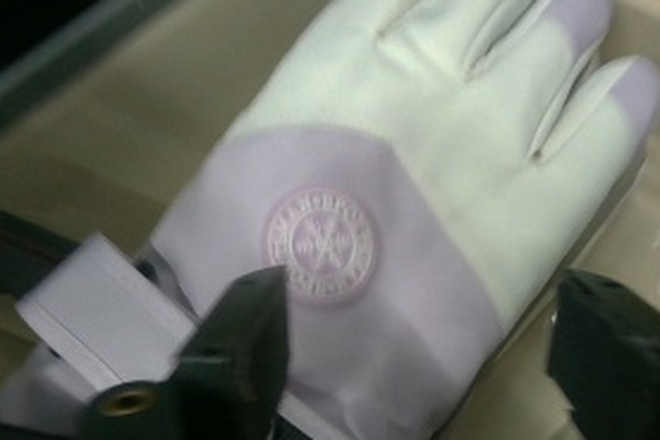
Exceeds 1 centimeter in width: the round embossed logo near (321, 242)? Yes.
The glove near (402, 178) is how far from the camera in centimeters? 13.9 centimeters.
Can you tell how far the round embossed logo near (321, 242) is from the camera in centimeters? 13.1 centimeters.
